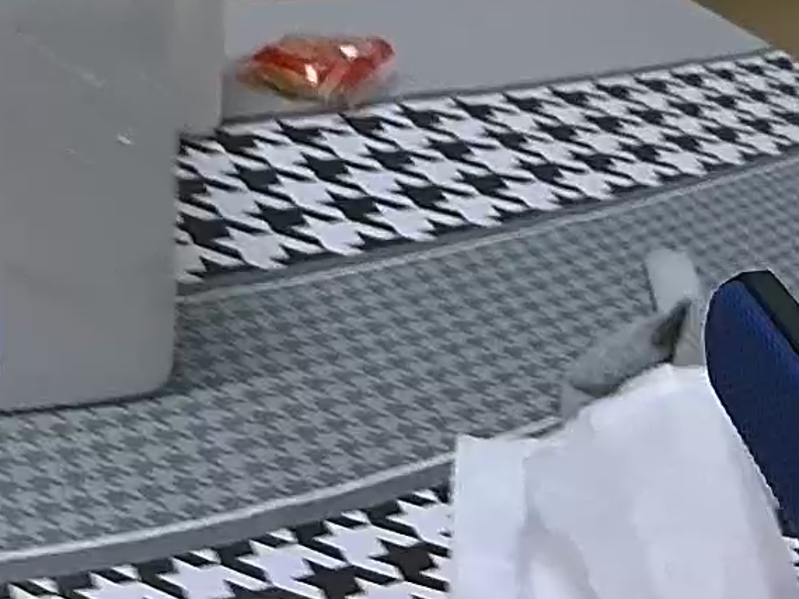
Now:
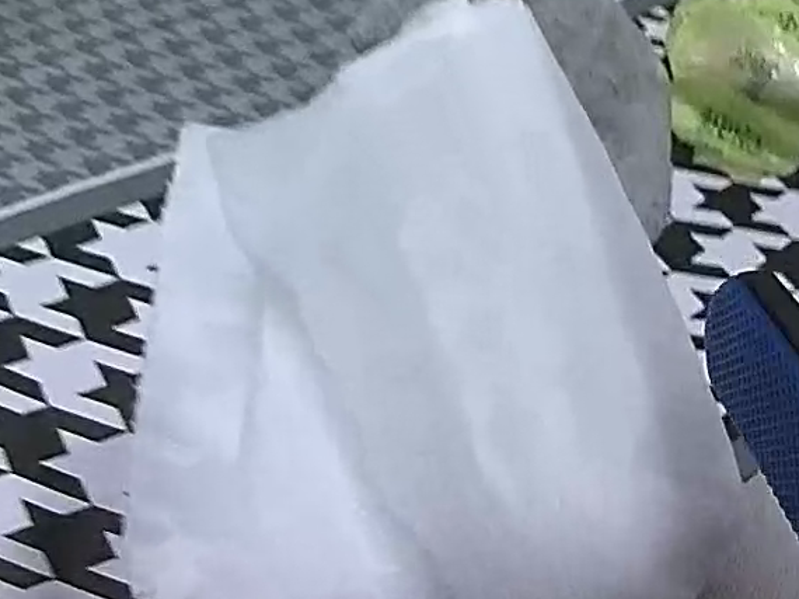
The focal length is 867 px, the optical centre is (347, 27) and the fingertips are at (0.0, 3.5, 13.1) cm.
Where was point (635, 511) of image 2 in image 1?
out of view
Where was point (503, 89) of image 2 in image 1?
[696, 429]
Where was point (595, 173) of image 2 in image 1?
[746, 479]
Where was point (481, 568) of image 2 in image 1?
out of view
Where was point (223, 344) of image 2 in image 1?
[502, 582]
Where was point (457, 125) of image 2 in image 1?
[667, 450]
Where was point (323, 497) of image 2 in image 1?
out of view
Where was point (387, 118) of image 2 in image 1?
[623, 444]
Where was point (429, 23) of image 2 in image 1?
[649, 384]
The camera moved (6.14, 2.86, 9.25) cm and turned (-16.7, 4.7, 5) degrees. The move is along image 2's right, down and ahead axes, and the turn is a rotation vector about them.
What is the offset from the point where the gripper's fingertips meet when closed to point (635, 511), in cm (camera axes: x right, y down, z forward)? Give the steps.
Match in image 1: out of view, so can't triangulate
Depth ≈ 12.8 cm
Right of the camera ≈ 5.0 cm
Down from the camera ≈ 8.4 cm
From the fingertips = (right, down, depth) - fingertips = (5.0, 8.4, 12.8) - (0.0, 3.5, 13.1) = (5.0, 4.9, -0.3) cm
Would closing now pinch that exact spot? no
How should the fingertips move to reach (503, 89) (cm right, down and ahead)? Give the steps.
Match in image 1: (696, 429)
Lens distortion: too large to triangulate
Depth ≈ 16.4 cm
Right of the camera = (x - centre x) × depth / focal length = (503 - 347) × 16.4 / 867 = 3.0 cm
Down from the camera = (y - centre y) × depth / focal length = (89 - 27) × 16.4 / 867 = 1.2 cm
From the fingertips = (right, down, depth) - fingertips = (3.0, 1.2, 16.4) - (0.0, 3.5, 13.1) = (3.0, -2.3, 3.3) cm
Would closing now pinch that exact spot? no
